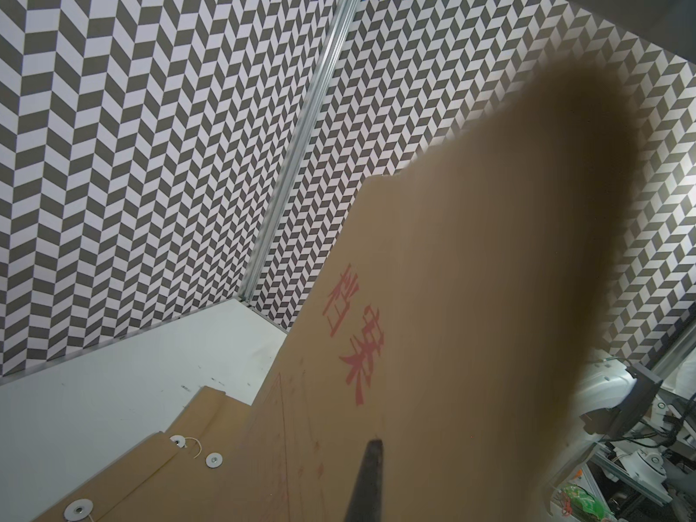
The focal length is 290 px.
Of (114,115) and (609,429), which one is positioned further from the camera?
(114,115)

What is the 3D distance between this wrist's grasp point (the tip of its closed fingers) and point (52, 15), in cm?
51.5

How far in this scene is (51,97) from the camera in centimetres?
38.4

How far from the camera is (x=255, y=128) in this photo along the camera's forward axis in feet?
2.205

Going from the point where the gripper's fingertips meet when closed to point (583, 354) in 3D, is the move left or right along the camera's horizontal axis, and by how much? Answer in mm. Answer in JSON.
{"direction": "right", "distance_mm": 56}

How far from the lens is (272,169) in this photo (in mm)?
781

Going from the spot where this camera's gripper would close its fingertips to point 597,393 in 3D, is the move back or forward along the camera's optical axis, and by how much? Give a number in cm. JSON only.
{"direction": "forward", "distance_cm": 22.8}

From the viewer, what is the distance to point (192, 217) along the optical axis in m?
0.639

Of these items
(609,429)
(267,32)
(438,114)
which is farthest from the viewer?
(438,114)

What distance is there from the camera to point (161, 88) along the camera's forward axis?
0.478 meters

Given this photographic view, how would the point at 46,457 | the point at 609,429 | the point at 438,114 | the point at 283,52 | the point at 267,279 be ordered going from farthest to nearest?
the point at 267,279
the point at 438,114
the point at 283,52
the point at 46,457
the point at 609,429

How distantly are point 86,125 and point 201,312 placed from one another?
449 millimetres

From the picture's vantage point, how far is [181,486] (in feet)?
1.396

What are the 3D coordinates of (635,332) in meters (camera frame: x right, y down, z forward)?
(0.691, 0.159, 0.638)

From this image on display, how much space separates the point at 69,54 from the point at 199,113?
0.591 ft

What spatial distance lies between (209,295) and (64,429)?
389 millimetres

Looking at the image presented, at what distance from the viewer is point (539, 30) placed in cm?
61.9

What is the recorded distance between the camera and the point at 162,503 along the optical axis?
1.313 ft

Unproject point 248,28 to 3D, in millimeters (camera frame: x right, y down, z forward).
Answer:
(-170, -377, 550)

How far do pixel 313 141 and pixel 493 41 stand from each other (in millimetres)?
458

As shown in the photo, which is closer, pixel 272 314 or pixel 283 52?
pixel 283 52

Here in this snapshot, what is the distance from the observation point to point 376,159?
2.459 ft

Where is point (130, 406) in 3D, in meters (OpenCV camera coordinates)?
(-0.360, 0.229, 0.498)

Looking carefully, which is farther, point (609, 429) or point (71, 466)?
point (71, 466)

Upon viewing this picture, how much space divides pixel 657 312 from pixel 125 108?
109.4cm

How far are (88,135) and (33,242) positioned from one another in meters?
0.155

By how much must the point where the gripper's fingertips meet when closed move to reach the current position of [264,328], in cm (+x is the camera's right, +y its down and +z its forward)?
(-23.1, 12.0, 71.1)
